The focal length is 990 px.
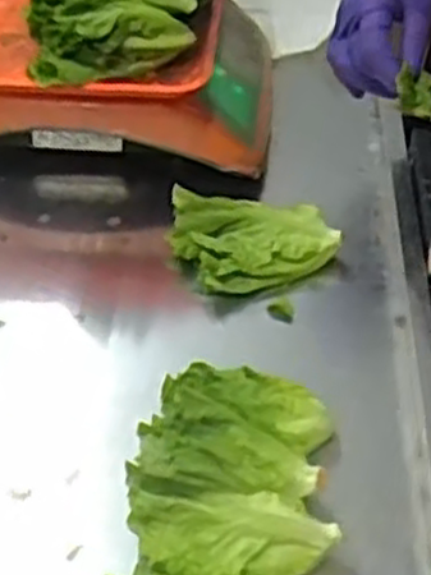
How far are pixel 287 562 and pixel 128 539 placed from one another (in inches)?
4.02

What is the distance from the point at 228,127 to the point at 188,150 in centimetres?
4.4

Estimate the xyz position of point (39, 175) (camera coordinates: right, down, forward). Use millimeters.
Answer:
(-161, -103, 904)

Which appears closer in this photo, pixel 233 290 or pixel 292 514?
pixel 292 514

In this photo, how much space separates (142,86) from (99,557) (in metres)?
0.36

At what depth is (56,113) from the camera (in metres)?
0.83

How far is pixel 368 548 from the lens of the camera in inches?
24.73

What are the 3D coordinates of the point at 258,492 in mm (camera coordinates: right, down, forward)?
(27, 124, 608)

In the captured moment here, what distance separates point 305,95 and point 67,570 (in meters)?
0.54

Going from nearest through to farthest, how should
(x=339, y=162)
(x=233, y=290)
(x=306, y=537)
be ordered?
1. (x=306, y=537)
2. (x=233, y=290)
3. (x=339, y=162)

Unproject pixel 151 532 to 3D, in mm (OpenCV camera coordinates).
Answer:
(-37, 142, 584)

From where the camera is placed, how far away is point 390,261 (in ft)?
2.64

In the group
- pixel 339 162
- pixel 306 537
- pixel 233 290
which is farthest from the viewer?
pixel 339 162

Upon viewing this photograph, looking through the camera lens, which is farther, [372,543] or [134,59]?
[134,59]

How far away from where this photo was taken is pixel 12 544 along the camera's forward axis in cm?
63.3

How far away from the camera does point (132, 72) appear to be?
2.623 ft

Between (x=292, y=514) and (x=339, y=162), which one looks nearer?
(x=292, y=514)

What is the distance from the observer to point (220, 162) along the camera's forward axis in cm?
85.6

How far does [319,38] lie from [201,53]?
8.90 inches

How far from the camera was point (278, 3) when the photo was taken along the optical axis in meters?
1.07

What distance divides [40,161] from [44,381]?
241 millimetres

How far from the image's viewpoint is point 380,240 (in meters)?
0.82

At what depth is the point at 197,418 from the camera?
2.054 ft
